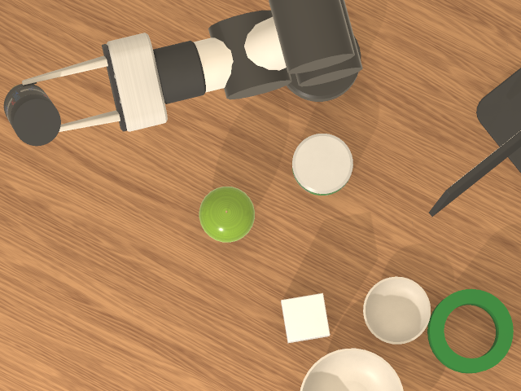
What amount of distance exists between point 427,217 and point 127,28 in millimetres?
502

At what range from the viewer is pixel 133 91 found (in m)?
3.15

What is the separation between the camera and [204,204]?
334.3cm

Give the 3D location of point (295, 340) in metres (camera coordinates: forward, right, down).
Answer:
(3.323, 0.049, 0.199)

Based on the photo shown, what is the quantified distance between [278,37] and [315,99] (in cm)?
29.9

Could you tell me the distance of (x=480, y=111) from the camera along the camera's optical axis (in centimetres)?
340.1

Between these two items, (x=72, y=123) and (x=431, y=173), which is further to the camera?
(x=431, y=173)

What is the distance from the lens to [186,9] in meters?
3.43

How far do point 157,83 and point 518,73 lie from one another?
21.95 inches

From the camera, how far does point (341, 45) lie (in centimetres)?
307.0

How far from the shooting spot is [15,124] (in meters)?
3.04

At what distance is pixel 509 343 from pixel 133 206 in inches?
22.02

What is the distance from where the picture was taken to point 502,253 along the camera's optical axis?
3392 millimetres

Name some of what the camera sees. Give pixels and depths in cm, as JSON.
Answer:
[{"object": "bowl", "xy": [396, 310], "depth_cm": 338.1}]

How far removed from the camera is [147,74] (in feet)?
10.34

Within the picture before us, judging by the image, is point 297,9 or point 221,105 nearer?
point 297,9

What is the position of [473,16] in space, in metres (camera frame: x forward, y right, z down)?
(3.424, 0.302, -0.253)
